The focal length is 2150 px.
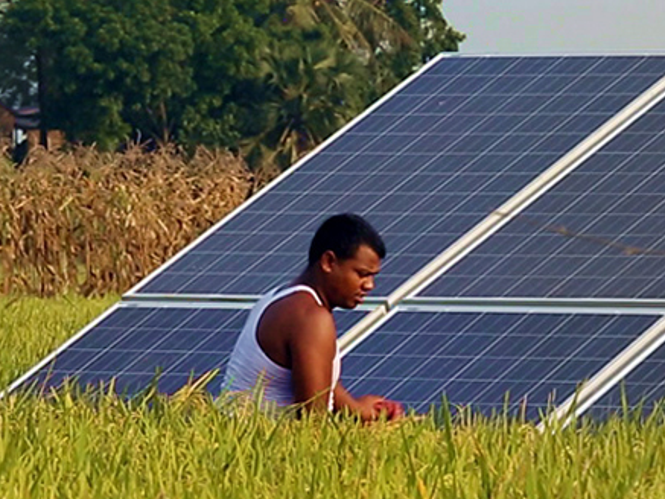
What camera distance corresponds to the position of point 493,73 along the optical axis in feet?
38.2

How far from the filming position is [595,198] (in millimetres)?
9857

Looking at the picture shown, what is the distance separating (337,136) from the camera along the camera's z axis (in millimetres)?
11234

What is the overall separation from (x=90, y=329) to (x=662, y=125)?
9.58 ft

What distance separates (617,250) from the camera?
30.6ft

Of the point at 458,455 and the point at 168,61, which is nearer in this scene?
the point at 458,455

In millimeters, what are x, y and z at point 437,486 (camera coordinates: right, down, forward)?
(278, 628, 5706)

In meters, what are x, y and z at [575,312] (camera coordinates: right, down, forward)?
(1.02, 0.27, 9.02)

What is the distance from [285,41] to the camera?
7556 cm

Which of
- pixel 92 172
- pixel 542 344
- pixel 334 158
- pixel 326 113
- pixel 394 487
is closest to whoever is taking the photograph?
pixel 394 487

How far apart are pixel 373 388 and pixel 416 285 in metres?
0.86

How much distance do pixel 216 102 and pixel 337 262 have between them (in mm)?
67109

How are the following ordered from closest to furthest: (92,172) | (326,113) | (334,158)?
(334,158)
(92,172)
(326,113)

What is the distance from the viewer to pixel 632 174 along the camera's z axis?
10047 millimetres

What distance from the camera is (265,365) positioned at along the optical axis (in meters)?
8.15

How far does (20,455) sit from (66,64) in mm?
72250

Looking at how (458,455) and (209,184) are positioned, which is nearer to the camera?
(458,455)

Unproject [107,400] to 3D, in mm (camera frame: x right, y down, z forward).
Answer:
(-833, 560, 8002)

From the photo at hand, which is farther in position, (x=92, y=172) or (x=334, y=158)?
(x=92, y=172)

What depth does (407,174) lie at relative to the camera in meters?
10.6

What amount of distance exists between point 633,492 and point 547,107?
5683mm

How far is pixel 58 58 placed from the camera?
7846 cm

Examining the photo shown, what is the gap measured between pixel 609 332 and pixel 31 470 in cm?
338
